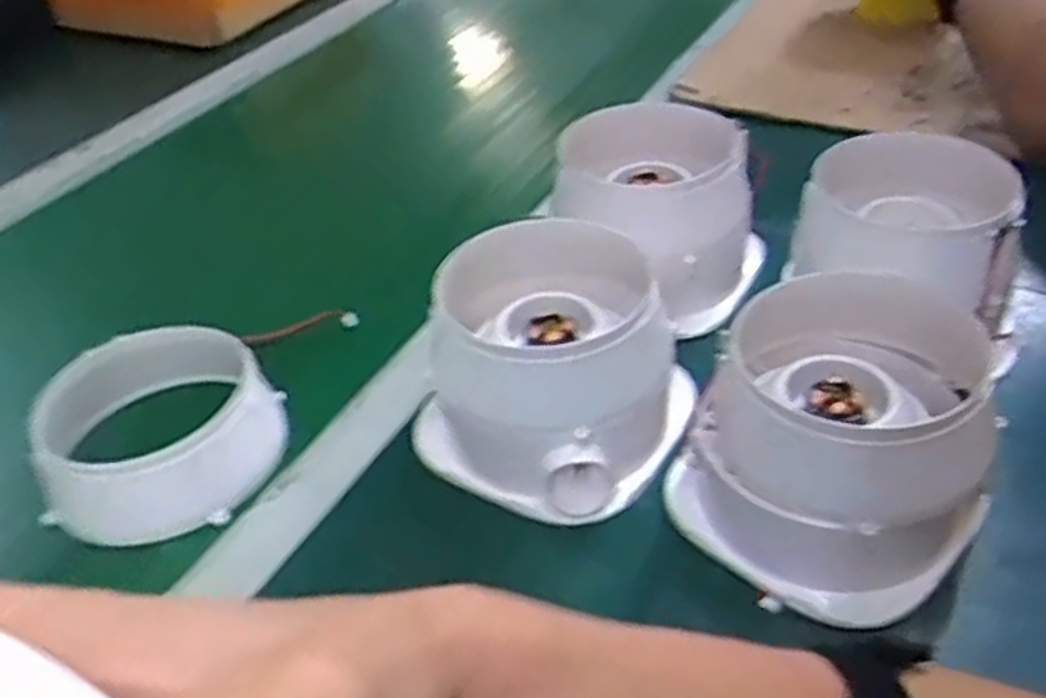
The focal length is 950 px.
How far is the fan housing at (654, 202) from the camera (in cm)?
62.4
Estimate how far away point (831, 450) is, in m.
0.417
